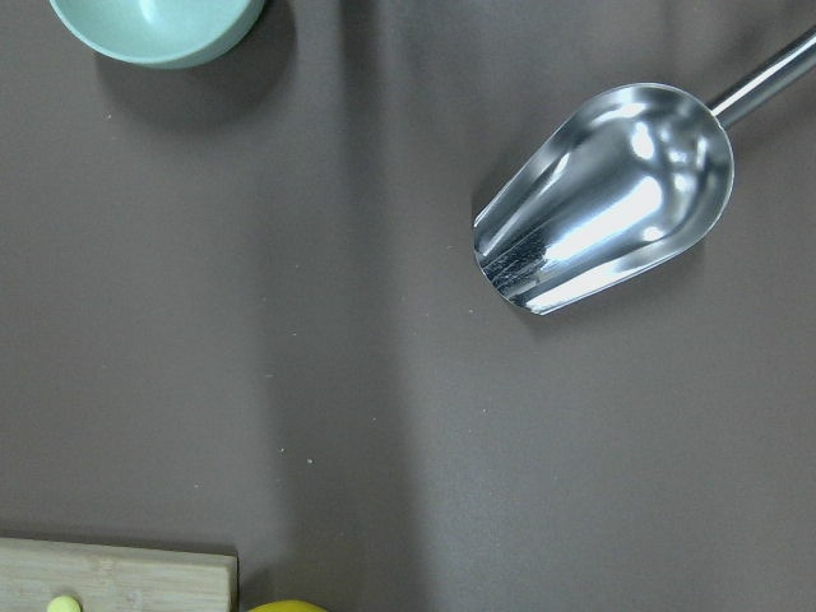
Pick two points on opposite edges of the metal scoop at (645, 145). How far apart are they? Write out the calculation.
True span ≈ 9.4 cm
Edge pixels: (619, 88), (692, 244)
Span in pixels = √((692 - 619)² + (244 - 88)²) = 172 px
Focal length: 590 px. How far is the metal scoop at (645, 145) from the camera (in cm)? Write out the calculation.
Depth = focal length × true span / span in pixels = 590 × 9.4 / 172 = 32.2 cm
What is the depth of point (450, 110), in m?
0.367
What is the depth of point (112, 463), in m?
0.398
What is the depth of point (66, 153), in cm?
39.2
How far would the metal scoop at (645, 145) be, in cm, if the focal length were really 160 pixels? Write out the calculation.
Depth = focal length × true span / span in pixels = 160 × 9.4 / 172 = 8.7 cm
